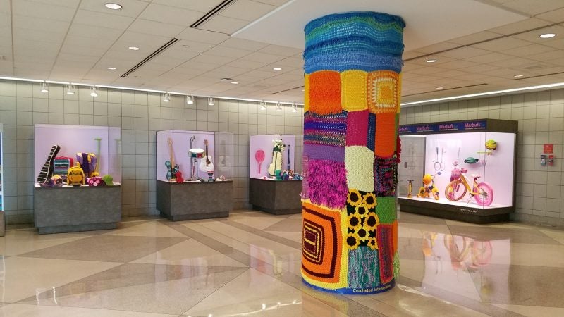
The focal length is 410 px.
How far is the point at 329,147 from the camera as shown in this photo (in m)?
4.51

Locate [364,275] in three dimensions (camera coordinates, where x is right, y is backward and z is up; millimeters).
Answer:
(888, -4484, -1261)

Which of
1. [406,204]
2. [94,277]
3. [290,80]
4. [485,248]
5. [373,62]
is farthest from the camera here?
[406,204]

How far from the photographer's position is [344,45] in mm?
4355

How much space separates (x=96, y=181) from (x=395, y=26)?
652 centimetres

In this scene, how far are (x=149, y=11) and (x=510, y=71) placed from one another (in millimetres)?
6207

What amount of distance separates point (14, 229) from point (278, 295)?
650cm

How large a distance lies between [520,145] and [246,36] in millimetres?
7716

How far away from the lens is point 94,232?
8008 mm

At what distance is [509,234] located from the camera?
26.8ft

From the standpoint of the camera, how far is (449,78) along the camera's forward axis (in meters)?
8.08

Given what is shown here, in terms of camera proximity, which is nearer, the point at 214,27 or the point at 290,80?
the point at 214,27

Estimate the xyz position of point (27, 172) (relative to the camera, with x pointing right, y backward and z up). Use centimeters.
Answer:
(-548, -892, -31)

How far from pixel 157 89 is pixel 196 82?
5.00ft

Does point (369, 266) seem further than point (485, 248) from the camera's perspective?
No

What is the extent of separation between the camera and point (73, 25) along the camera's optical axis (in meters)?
4.95

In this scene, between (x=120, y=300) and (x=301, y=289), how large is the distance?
6.41 ft

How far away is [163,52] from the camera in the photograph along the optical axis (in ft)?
20.3

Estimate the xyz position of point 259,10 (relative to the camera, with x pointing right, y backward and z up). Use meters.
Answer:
(-0.23, -4.37, 1.56)

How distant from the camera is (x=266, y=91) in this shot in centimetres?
989

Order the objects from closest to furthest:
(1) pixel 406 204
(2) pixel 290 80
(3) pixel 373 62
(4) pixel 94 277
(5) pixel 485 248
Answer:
(3) pixel 373 62 < (4) pixel 94 277 < (5) pixel 485 248 < (2) pixel 290 80 < (1) pixel 406 204

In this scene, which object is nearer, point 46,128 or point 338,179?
point 338,179

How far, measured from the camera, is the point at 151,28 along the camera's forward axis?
502 cm
